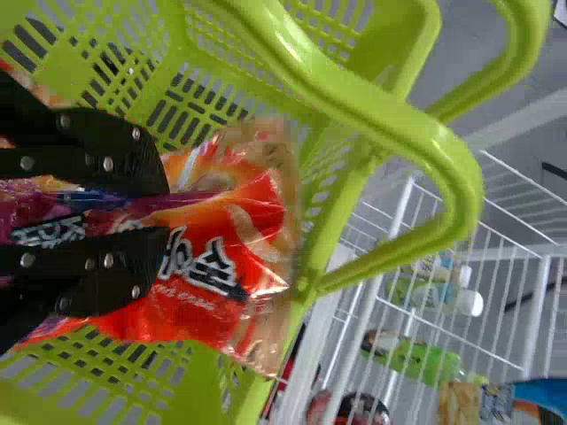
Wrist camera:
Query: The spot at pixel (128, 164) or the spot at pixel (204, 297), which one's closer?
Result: The spot at pixel (128, 164).
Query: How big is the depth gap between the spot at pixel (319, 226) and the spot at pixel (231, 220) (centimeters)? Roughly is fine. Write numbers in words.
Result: Three centimetres.
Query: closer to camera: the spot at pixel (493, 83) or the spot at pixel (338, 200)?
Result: The spot at pixel (493, 83).
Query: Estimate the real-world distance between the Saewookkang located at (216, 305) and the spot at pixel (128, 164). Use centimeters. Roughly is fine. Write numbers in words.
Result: Nine centimetres.
